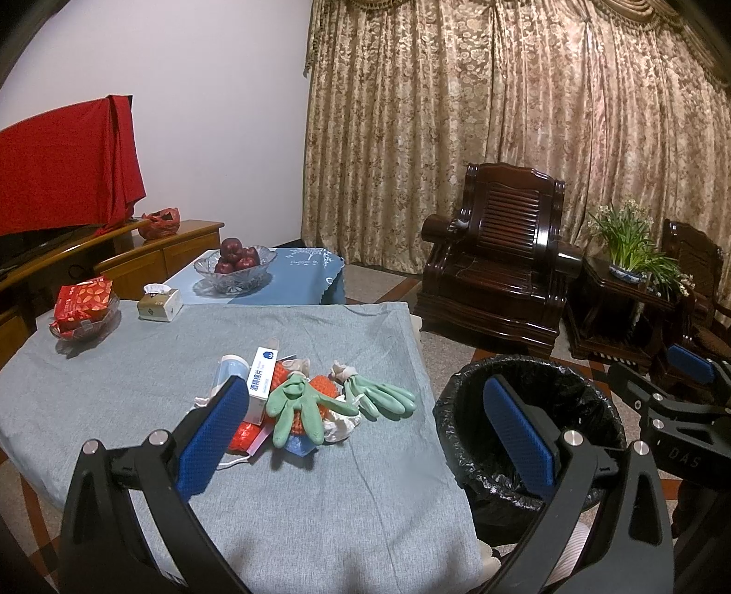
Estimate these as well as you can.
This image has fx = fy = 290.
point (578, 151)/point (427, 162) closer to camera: Point (578, 151)
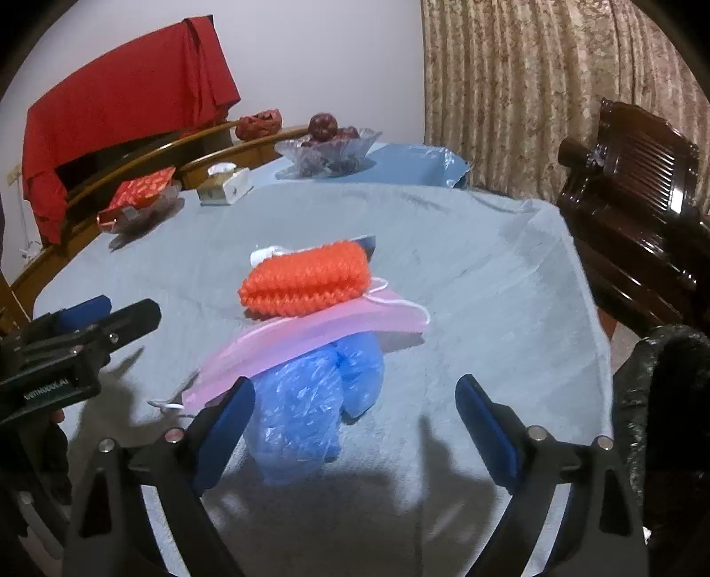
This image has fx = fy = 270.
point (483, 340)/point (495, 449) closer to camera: Point (495, 449)
